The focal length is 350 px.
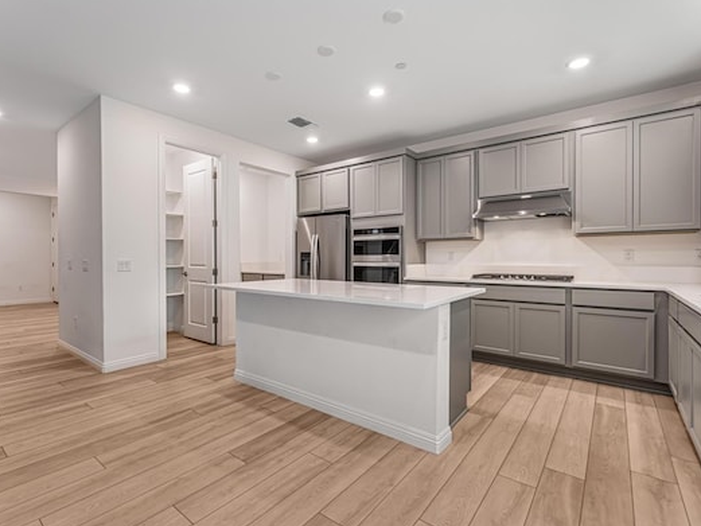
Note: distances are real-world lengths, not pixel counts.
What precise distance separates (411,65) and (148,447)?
11.0 ft

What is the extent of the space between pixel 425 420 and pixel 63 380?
3260mm

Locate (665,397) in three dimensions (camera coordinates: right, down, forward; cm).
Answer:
(258, 111, 310)

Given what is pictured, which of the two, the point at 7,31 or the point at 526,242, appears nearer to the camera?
the point at 7,31

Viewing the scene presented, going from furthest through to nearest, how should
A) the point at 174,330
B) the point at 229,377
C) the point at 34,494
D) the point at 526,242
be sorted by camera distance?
the point at 174,330, the point at 526,242, the point at 229,377, the point at 34,494

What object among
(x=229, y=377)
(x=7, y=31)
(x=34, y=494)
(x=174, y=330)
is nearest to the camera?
(x=34, y=494)

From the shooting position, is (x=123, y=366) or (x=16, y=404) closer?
(x=16, y=404)

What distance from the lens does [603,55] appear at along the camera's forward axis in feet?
9.31

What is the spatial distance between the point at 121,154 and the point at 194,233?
1516 millimetres

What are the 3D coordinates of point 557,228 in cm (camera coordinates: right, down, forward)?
(225, -39, 400)

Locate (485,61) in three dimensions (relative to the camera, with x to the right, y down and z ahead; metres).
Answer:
(1.07, -1.63, 2.87)

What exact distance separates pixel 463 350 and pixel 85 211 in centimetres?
395

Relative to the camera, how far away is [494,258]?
4382mm

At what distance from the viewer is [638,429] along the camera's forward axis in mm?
2499

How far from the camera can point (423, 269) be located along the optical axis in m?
4.84

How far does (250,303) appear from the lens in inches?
122

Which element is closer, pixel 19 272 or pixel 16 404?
pixel 16 404

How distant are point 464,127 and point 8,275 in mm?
10306

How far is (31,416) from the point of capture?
2.40 meters

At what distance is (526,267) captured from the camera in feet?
13.7

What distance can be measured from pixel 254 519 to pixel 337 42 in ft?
9.64

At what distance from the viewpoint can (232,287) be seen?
2.81 metres

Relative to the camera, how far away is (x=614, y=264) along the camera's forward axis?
3743 mm
